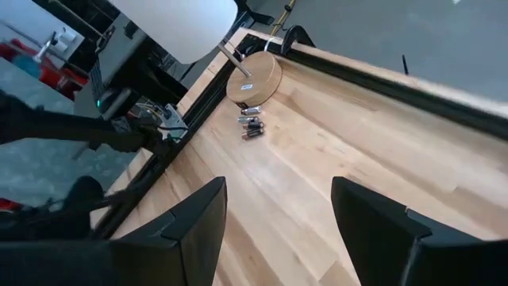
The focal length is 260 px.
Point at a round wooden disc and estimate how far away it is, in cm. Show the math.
Pixel: (249, 90)
Endpoints: (235, 102), (274, 58)
Size in pixels = √((274 − 235)² + (102 − 58)²) = 59 px
True size ≈ 13.0 cm
Distance = focal length × true size ÷ size in pixels = 260 × 13.0 ÷ 59 = 57.3 cm
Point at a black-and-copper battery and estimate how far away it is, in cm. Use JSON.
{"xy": [252, 133], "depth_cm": 54.2}
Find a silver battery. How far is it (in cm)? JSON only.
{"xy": [252, 110], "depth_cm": 56.9}
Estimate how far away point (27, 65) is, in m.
1.755
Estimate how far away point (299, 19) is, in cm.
214.6
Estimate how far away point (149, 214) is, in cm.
63.8
